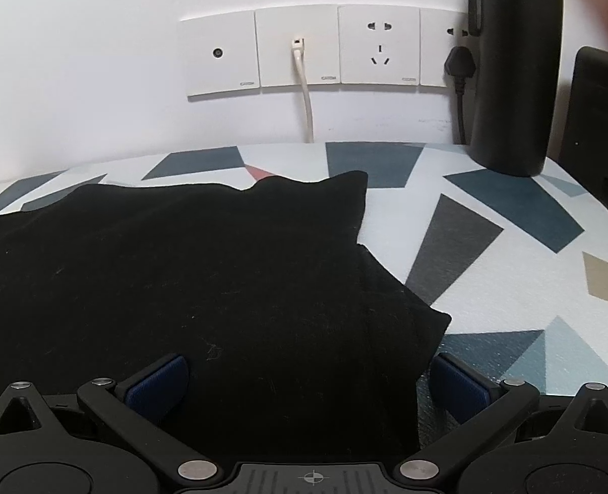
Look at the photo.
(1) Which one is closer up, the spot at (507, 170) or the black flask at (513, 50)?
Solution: black flask at (513, 50)
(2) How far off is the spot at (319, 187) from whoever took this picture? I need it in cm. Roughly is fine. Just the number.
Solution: 23
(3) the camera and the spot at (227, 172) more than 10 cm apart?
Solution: Yes.
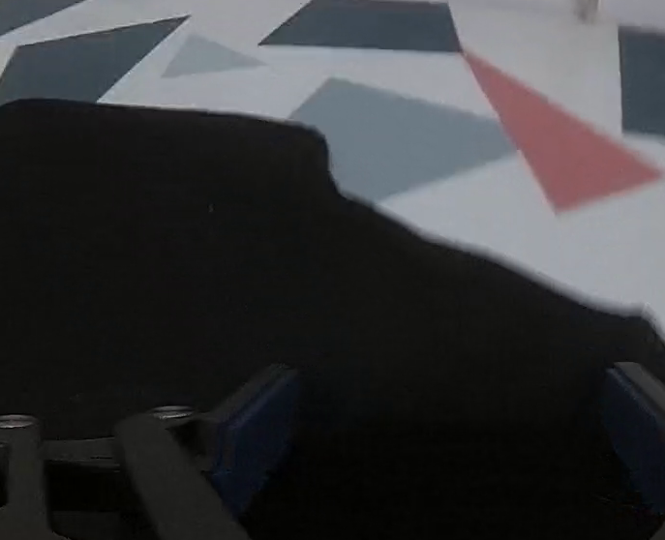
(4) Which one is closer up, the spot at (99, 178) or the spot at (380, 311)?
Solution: spot at (380, 311)
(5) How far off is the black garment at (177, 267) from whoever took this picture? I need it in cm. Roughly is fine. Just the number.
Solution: 21
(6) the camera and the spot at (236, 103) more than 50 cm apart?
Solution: No.
